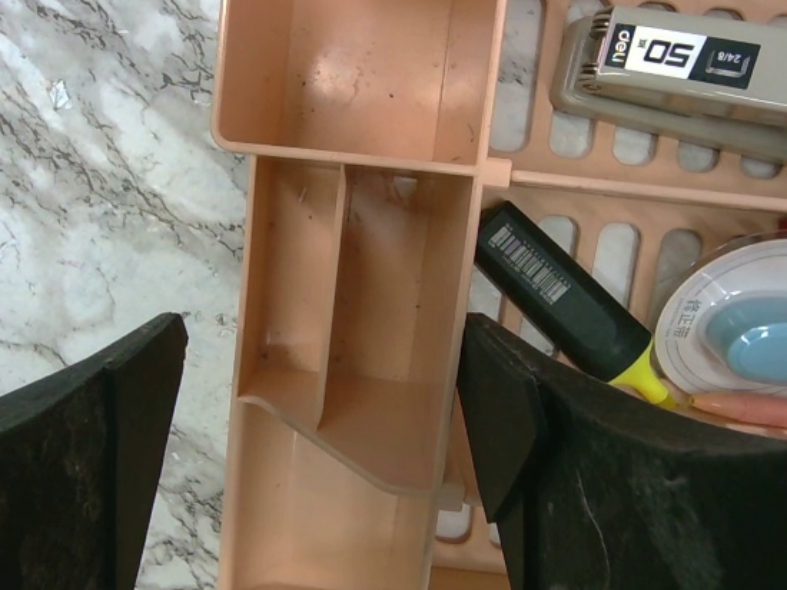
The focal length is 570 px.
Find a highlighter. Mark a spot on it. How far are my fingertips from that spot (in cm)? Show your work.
Where the fingertips would meet: pixel (317, 322), depth ~ 14.9 cm
Highlighter: pixel (564, 301), depth ~ 20.2 cm
Forward = object depth - fingertip depth = 20.2 - 14.9 = 5.3 cm
Right of the fingertips ~ 8.6 cm
Down from the fingertips ~ -0.1 cm
Distance = sqrt(forward**2 + right**2 + down**2) = sqrt(5.3**2 + 8.6**2 + (-0.1)**2) = 10.1 cm
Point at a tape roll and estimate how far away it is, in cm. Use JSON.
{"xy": [741, 321], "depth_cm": 18.8}
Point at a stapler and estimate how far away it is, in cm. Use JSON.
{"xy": [683, 65], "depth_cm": 16.6}
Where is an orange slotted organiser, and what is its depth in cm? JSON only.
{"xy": [369, 36], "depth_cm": 20.8}
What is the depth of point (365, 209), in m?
0.210
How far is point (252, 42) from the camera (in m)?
0.152
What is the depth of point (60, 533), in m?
0.080
